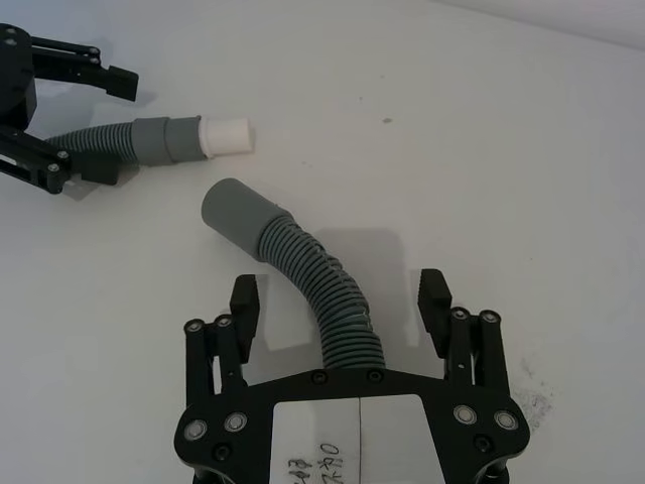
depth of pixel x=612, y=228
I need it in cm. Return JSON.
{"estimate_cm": 19.9}
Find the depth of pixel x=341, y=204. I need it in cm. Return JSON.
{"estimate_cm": 21.9}
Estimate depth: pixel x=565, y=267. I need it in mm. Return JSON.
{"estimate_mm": 190}
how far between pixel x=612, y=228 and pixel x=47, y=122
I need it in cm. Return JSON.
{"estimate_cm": 35.8}
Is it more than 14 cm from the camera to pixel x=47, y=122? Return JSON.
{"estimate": true}
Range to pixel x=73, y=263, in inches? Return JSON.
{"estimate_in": 8.4}
